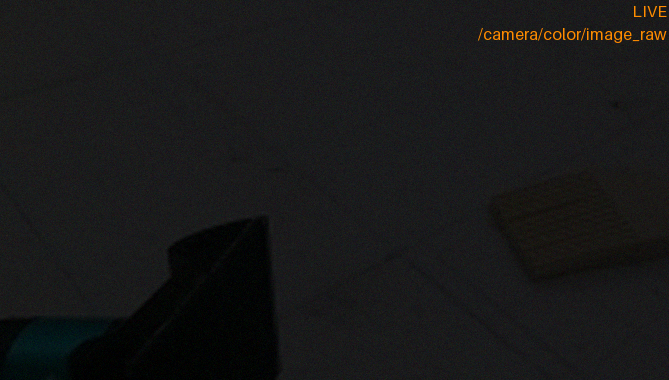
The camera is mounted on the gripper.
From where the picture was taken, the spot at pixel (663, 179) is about 192 mm away.
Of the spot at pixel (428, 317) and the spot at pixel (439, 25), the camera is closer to the spot at pixel (428, 317).
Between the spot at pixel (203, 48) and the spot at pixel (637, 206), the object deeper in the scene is the spot at pixel (203, 48).
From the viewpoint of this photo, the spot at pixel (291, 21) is 286 mm away.
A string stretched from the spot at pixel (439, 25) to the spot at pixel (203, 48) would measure 88 mm.
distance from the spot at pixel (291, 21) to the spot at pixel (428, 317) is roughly 158 mm
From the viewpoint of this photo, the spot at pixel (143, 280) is 176 mm away.
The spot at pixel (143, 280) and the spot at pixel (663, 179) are 138 mm apart.
